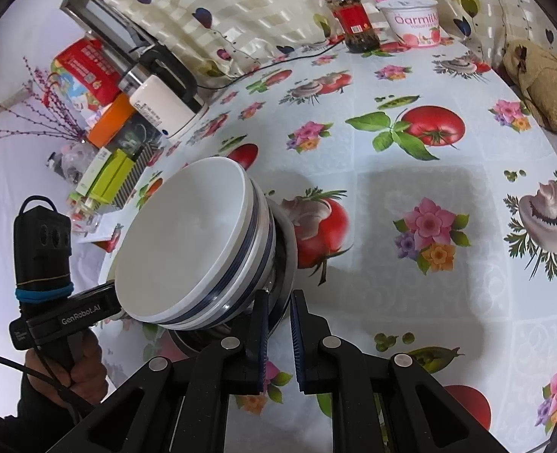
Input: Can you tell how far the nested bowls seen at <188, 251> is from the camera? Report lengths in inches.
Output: approximately 6.2 inches
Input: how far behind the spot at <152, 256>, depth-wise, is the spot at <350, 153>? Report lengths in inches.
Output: approximately 2.3 inches
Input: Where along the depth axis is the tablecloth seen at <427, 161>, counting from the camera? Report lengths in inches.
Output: approximately 6.4 inches
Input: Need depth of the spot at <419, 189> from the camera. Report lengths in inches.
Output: approximately 6.2 inches
